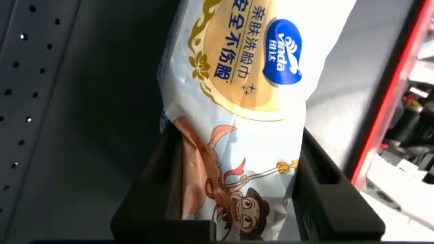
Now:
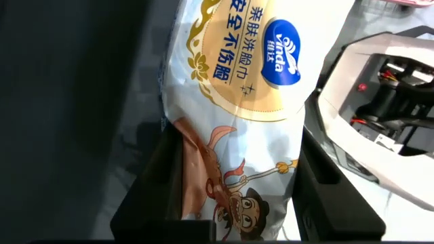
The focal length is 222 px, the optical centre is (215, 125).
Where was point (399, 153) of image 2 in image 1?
[423, 180]
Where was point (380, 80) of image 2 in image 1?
[403, 105]
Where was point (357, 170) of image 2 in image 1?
[376, 195]
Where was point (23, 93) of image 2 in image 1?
[76, 121]
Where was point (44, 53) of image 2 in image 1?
[101, 82]
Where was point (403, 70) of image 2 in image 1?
[426, 95]
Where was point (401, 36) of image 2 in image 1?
[427, 61]
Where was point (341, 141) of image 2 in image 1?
hidden
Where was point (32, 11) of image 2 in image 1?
[92, 41]
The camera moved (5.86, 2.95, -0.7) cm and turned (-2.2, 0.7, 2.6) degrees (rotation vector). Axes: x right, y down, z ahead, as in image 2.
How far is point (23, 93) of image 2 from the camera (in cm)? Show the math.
Match in image 1: (76, 121)
Lens distortion: small
Corrected for the turn = (76, 121) rotated by (2.2, -0.7, -2.6) degrees = (72, 119)
Parallax in x = 72 - 23 = 49 px
Pixels from centre = 72 - 215 = -143 px
Depth = (focal length * move right - pixels from centre * move ahead) / parallax = (222 * 5.86 - (-143) * (-0.7)) / 49 = (1300.92 - 100.1) / 49 = 1200.82 / 49 = 24.5 cm
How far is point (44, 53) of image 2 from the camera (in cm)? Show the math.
Match in image 1: (101, 82)
Lens distortion: small
Corrected for the turn = (101, 82) rotated by (2.2, -0.7, -2.6) degrees = (95, 78)
Parallax in x = 95 - 44 = 51 px
Pixels from centre = 95 - 215 = -120 px
Depth = (focal length * move right - pixels from centre * move ahead) / parallax = (222 * 5.86 - (-120) * (-0.7)) / 51 = (1300.92 - 84) / 51 = 1216.92 / 51 = 23.9 cm
